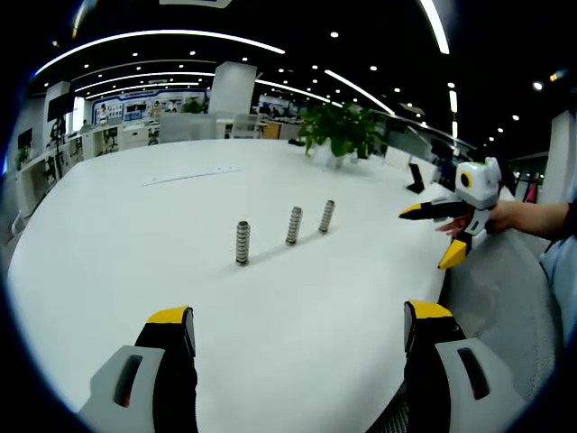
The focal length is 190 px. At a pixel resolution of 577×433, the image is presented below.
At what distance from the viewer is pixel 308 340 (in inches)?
6.24

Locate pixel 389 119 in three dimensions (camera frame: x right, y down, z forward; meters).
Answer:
(3.126, -3.380, 5.360)

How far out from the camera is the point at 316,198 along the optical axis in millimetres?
465

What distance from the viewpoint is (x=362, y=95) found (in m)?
5.211

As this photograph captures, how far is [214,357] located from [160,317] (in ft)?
0.275

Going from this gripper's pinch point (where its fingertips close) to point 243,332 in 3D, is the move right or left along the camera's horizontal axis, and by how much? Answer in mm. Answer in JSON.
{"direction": "left", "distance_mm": 54}

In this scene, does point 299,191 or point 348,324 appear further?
point 299,191

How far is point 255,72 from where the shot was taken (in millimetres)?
4354

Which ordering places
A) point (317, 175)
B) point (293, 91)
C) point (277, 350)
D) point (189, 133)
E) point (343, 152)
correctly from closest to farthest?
point (277, 350) < point (317, 175) < point (343, 152) < point (189, 133) < point (293, 91)

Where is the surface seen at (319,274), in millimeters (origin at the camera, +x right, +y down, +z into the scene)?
(29, 74, 244)

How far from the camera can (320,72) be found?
4.456 meters

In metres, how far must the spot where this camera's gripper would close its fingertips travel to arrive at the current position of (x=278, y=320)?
0.077

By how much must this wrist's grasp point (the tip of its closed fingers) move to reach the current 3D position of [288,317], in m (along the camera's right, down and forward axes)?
(-0.013, 0.044, 0.063)

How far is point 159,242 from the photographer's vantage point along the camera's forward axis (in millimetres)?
224

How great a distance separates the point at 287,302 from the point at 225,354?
0.090 metres

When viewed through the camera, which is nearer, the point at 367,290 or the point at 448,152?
the point at 367,290

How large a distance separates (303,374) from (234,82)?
6.159m

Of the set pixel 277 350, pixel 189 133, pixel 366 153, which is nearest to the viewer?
pixel 277 350

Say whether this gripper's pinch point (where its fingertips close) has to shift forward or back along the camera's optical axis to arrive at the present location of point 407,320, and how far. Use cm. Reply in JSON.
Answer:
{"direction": "back", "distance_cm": 3.1}

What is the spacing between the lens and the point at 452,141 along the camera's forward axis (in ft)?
14.217

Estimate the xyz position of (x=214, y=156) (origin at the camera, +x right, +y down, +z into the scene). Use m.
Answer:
(-0.316, -0.235, 0.650)

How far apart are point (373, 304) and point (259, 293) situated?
14.1 cm

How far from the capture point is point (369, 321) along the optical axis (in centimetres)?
18.6

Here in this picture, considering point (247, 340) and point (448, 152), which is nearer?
point (247, 340)

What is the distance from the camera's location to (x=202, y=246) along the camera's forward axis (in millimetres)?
242

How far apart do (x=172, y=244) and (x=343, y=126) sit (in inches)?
27.31

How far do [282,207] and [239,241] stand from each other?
0.190 meters
